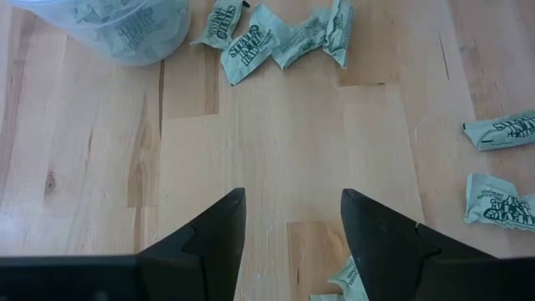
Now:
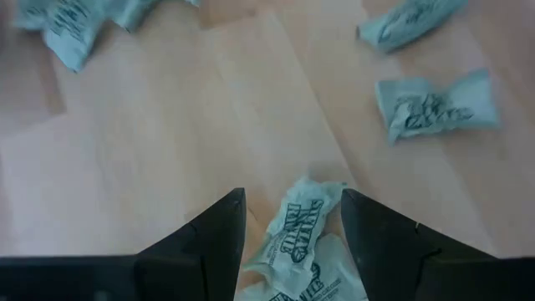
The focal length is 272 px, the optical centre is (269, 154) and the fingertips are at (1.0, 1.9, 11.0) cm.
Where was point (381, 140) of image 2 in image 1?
[459, 218]
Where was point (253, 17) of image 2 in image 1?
[381, 88]
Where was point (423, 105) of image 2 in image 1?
[502, 203]
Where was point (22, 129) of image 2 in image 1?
[182, 116]
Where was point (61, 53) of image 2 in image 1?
[228, 70]
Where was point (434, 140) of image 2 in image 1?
[503, 234]
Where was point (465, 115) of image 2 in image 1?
out of view
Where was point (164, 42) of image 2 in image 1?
[306, 84]
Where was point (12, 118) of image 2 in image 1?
[177, 106]
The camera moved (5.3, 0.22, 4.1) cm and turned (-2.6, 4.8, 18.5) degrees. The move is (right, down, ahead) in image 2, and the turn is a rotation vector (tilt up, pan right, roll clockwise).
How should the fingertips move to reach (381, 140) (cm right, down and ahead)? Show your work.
Same point in image 1: (459, 218)
Lens distortion: small
Without the rotation = (459, 218) rotated by (2.6, -4.8, -18.5) degrees = (434, 146)
Shift in x = 434 - 381 = 53 px
Pixels from centre = 434 - 269 = 165 px
Depth = (focal length * move right - pixels from centre * move ahead) / shift = (272 * 5.3 - 165 * 4.1) / 53 = (1441.6 - 676.5) / 53 = 765.1 / 53 = 14.4 cm
Right of the camera = (x - centre x) * depth / focal length = (381 - 269) * 14.4 / 272 = 5.9 cm
Down from the camera = (y - centre y) * depth / focal length = (140 - 154) * 14.4 / 272 = -0.7 cm
Offset = (right, down, depth) - fingertips = (5.9, -0.7, 14.4) - (1.0, 1.9, 11.0) = (4.9, -2.6, 3.4) cm
Between the fingers? no
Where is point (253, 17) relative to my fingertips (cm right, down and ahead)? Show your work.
Same point in image 1: (381, 88)
Lens distortion: small
Without the rotation = (381, 88) rotated by (2.6, -4.8, -18.5) degrees = (329, 49)
Shift in x = 329 - 253 = 76 px
Pixels from centre = 329 - 269 = 60 px
Depth = (focal length * move right - pixels from centre * move ahead) / shift = (272 * 5.3 - 60 * 4.1) / 76 = (1441.6 - 246) / 76 = 1195.6 / 76 = 15.7 cm
Right of the camera = (x - centre x) * depth / focal length = (253 - 269) * 15.7 / 272 = -0.9 cm
Down from the camera = (y - centre y) * depth / focal length = (17 - 154) * 15.7 / 272 = -7.9 cm
Offset = (right, down, depth) - fingertips = (-0.9, -7.9, 15.7) - (1.0, 1.9, 11.0) = (-1.9, -9.8, 4.7) cm
Between the fingers? no
